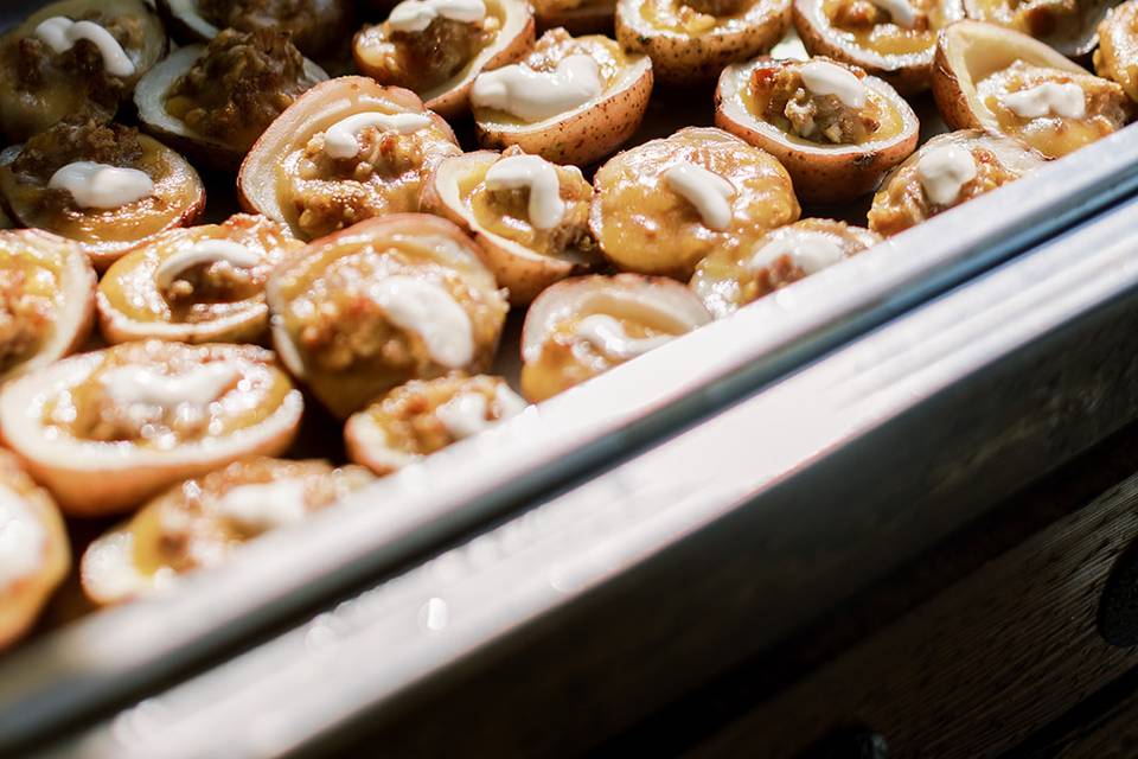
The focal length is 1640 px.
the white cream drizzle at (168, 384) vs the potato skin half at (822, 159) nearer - The white cream drizzle.
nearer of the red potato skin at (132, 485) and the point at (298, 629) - The point at (298, 629).
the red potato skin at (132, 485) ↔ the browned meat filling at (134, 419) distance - 15 millimeters.
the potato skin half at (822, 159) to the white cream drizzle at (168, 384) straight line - 186 millimeters.
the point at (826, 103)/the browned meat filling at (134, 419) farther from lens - The point at (826, 103).
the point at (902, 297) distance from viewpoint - 333 millimeters.
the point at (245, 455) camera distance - 352 millimeters.
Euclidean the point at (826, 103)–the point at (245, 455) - 193 millimeters.
